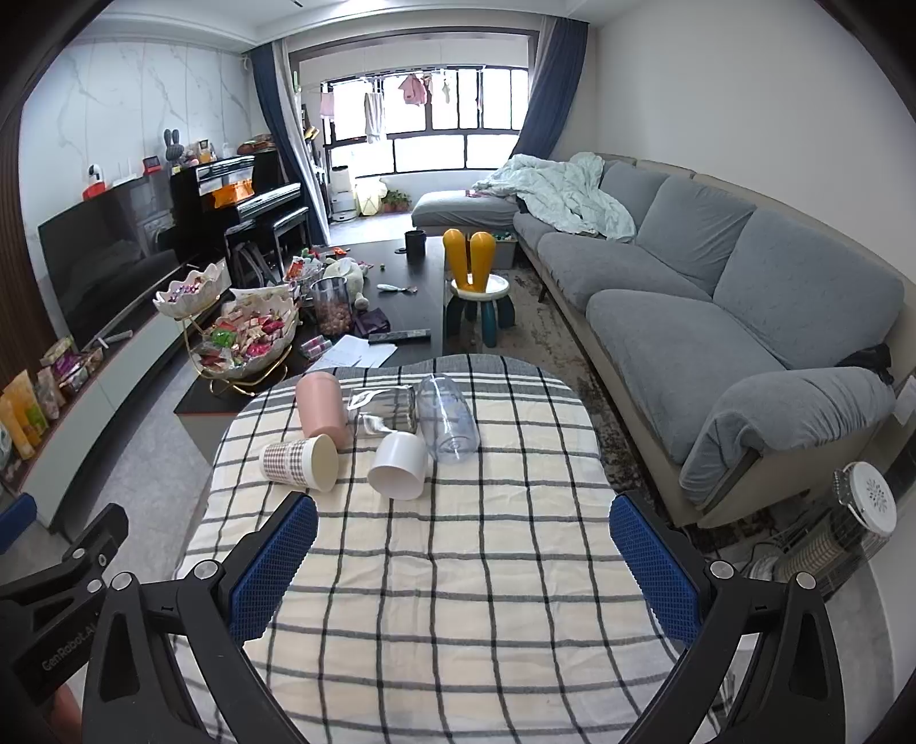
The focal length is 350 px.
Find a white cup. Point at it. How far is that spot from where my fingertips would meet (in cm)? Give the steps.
Where the fingertips would meet: at (466, 490), depth ≈ 12.9 cm
White cup: at (399, 469), depth ≈ 38.2 cm
Forward = object depth - fingertip depth = 38.2 - 12.9 = 25.3 cm
Right of the fingertips ≈ -7.3 cm
Down from the fingertips ≈ 4.8 cm
Distance = √(forward² + right² + down²) = √(25.3² + (-7.3)² + 4.8²) = 26.8 cm
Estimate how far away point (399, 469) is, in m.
0.383
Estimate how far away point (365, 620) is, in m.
0.301
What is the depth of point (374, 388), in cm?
58.2
